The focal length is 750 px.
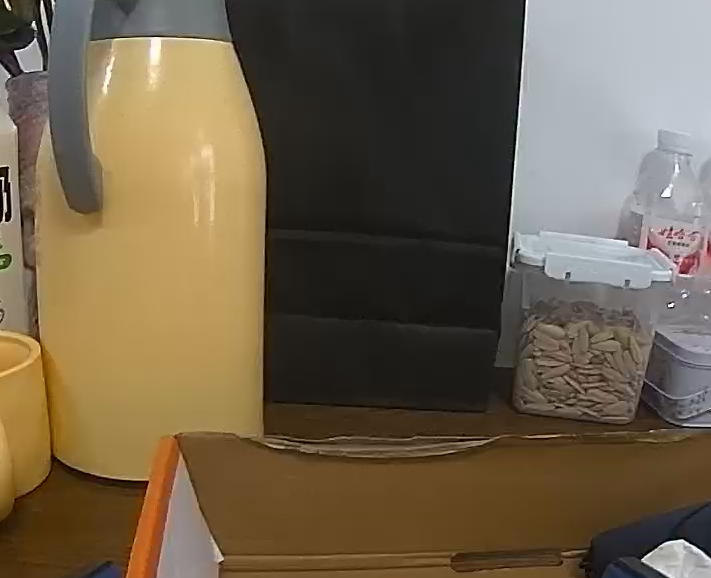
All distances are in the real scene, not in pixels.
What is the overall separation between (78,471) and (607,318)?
37.2 centimetres

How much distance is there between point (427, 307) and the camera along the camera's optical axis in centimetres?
53.5

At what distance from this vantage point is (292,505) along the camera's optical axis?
12.84 inches

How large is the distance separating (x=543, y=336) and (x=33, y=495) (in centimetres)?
36.0

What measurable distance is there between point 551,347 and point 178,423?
273 millimetres

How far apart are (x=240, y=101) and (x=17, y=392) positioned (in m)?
0.203

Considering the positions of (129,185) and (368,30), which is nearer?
(129,185)

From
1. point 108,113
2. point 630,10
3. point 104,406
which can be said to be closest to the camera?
point 108,113

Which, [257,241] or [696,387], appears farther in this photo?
[696,387]

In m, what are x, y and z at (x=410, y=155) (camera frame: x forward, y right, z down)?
(0.516, 0.038, -0.094)

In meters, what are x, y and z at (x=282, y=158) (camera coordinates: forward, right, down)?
(0.523, -0.051, -0.093)

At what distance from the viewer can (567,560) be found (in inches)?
13.71

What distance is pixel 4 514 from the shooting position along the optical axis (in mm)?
331

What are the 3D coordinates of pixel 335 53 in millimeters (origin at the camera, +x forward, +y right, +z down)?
(508, -14, -166)

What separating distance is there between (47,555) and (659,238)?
0.517 m

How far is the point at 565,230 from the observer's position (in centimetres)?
64.2

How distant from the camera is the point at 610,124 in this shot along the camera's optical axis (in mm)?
620

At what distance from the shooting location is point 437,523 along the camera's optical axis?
13.34 inches

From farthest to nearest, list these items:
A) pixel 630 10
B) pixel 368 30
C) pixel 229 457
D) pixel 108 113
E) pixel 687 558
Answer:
pixel 630 10 > pixel 368 30 > pixel 108 113 > pixel 229 457 > pixel 687 558

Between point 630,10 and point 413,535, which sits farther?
point 630,10

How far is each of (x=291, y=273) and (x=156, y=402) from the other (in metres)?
0.165

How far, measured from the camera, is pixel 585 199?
0.634 meters

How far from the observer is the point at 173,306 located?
1.291ft
